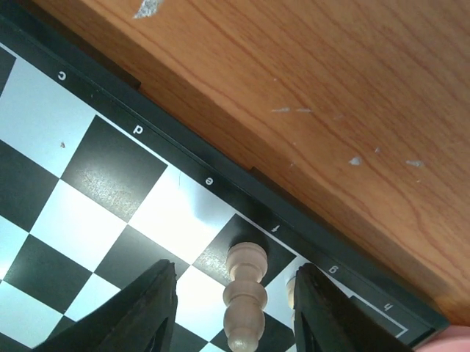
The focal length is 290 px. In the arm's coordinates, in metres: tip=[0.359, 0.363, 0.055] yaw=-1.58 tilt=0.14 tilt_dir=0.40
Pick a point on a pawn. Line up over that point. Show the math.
Pawn: pixel (245, 296)
Where the gripper would land: (238, 277)
Gap right in the picture ≈ 0.003 m
Gap up in the picture ≈ -0.004 m
Picture right, in the arm's axes = (cos(yaw), sin(yaw)) = (cos(-1.58), sin(-1.58)) = (-0.009, -1.000)
Picture up, in the arm's axes = (-sin(yaw), cos(yaw)) = (1.000, -0.009)
Move = gap right × picture right + gap up × picture up = 0.003 × (-0.009, -1.000) + (-0.004) × (1.000, -0.009) = (-0.004, -0.003) m
Goal = tip + move = (0.359, 0.363) + (-0.004, -0.003) = (0.355, 0.360) m
Length of the move = √((-0.004)² + (-0.003)²) = 0.005 m
Already lined up (within 0.02 m)? 0.005 < 0.02, so yes
